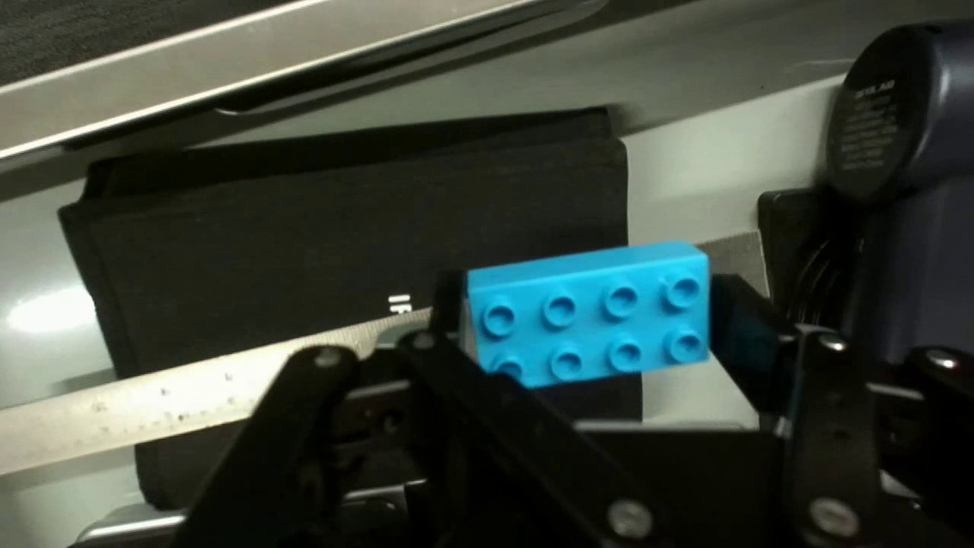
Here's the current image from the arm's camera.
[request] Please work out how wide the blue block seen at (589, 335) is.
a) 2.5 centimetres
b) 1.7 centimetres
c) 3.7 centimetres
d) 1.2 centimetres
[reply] c
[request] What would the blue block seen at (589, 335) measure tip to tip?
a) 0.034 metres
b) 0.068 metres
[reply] b
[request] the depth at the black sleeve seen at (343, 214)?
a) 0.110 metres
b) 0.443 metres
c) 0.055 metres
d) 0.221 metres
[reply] d
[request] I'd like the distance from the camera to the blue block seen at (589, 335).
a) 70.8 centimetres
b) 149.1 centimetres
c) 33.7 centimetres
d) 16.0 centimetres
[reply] d
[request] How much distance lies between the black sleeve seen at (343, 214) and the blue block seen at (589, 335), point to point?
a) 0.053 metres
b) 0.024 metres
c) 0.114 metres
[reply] c
